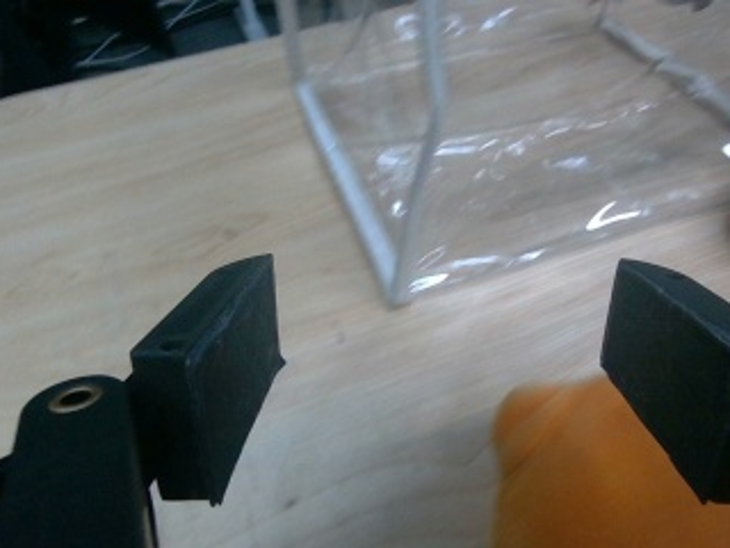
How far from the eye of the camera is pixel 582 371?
20.2 cm

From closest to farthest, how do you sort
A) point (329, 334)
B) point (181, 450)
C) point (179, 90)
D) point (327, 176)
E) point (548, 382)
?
1. point (181, 450)
2. point (548, 382)
3. point (329, 334)
4. point (327, 176)
5. point (179, 90)

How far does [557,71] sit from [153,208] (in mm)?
282

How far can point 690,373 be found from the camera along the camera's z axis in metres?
0.073

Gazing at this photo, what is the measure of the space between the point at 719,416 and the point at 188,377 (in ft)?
0.241

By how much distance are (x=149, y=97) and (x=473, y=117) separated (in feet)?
0.745

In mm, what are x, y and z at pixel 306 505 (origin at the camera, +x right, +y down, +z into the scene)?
(-21, 84, 181)

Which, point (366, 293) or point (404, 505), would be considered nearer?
point (404, 505)

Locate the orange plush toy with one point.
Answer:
(598, 469)

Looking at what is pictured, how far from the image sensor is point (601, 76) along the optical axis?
334 millimetres

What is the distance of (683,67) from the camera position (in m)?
0.335

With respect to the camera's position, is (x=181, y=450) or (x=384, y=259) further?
(x=384, y=259)

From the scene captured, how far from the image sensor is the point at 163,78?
1.223 ft

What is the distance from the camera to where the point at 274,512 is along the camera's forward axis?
0.592 ft

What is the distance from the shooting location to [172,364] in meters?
0.066

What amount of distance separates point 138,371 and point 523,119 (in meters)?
0.298

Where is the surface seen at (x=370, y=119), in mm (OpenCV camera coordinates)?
(4, -100, 322)

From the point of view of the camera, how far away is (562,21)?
38.5cm
